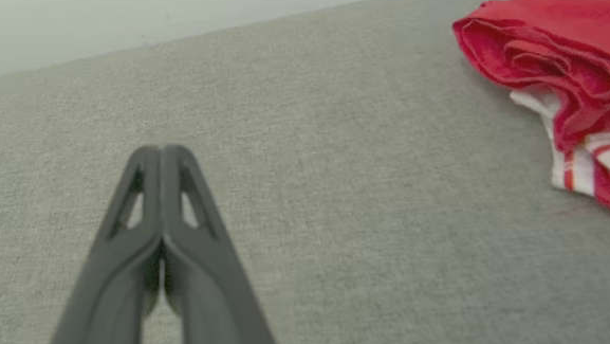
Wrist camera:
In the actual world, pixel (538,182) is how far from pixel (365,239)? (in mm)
Roughly 84 millimeters.
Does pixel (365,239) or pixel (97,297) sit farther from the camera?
Pixel (365,239), by depth.
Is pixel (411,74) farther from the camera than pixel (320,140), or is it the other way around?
The farther one is pixel (411,74).
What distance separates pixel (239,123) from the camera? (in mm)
It's roughly 316 millimeters from the lens.
